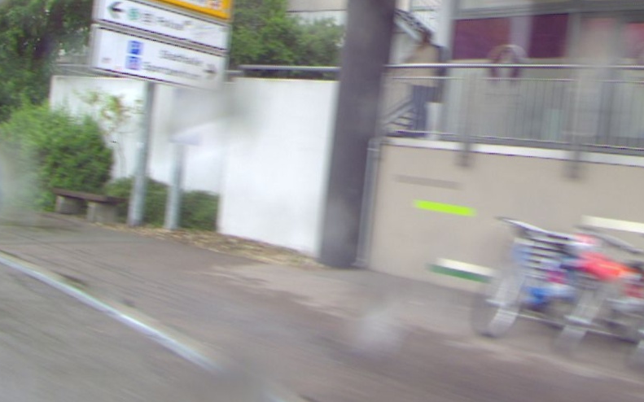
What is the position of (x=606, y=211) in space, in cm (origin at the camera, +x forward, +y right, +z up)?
(898, 328, -11)

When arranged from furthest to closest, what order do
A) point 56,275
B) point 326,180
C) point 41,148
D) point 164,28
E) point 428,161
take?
point 41,148
point 164,28
point 326,180
point 428,161
point 56,275

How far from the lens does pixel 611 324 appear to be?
751 centimetres

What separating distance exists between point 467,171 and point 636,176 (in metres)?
2.32

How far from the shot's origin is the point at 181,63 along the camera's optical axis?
13.6 m

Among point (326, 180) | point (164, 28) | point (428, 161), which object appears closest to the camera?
point (428, 161)

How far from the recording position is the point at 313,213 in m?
12.4

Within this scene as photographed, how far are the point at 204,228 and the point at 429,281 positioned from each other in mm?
4713

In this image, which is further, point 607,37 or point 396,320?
point 607,37

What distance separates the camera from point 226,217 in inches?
541

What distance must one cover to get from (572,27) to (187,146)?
6597 mm

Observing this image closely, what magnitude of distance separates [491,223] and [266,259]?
3520 mm

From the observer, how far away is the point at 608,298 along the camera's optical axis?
7.28 m

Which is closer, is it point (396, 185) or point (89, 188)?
point (396, 185)

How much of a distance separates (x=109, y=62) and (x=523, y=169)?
6647 millimetres

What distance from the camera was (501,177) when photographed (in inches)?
394

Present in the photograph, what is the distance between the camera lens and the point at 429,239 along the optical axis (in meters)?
10.9

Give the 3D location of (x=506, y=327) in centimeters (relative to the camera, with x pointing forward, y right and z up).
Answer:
(752, 176, -116)

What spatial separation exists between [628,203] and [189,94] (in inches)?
306

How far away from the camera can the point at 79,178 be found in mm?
16734

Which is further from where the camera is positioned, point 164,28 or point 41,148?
point 41,148

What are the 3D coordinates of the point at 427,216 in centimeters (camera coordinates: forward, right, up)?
(1092, 146, -20)

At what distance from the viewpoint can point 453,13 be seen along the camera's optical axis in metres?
13.6
